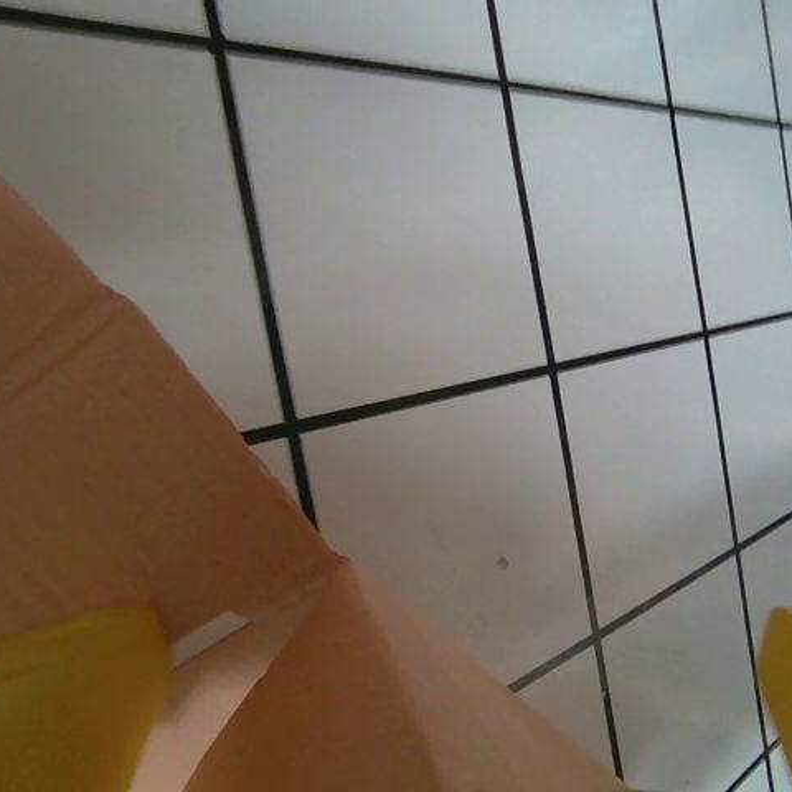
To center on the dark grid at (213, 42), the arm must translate left.
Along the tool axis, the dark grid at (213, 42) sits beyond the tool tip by 119 millimeters.
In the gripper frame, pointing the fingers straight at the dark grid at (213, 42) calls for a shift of 63 millimeters to the left and 81 millimeters up.
